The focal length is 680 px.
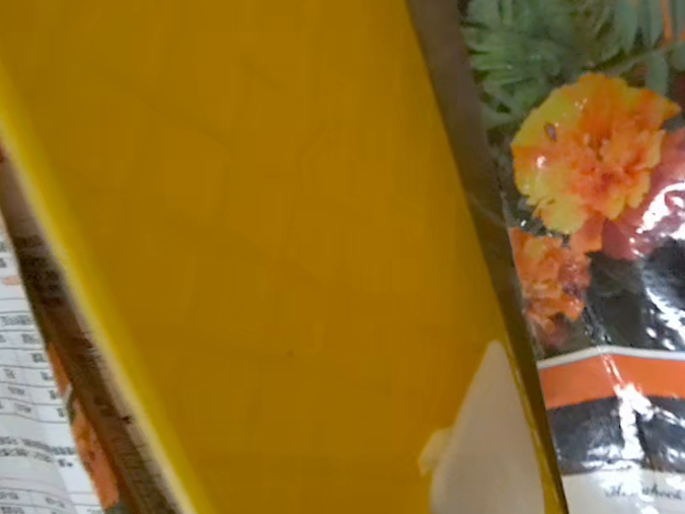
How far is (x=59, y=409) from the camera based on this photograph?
0.16 meters

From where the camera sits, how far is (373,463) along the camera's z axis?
0.10 metres

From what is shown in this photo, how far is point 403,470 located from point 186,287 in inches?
1.73

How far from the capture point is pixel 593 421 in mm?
130

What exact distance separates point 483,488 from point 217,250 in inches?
2.46

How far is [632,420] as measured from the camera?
126 mm

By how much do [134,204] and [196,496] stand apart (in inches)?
1.13

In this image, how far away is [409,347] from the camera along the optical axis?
0.11 m

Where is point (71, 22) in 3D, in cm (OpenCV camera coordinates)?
(-2.4, -2.1, 7.3)

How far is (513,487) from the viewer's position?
126 mm

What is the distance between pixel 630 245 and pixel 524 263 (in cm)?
2.0

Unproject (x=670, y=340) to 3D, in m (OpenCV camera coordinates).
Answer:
(0.059, 0.014, 0.113)

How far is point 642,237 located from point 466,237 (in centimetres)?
3.2

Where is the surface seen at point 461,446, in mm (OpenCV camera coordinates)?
(21, 29, 114)

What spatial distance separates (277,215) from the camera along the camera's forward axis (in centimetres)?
9.1

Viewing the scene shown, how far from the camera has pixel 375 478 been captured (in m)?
0.10

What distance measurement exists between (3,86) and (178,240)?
21 millimetres

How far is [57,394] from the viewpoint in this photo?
0.16 m
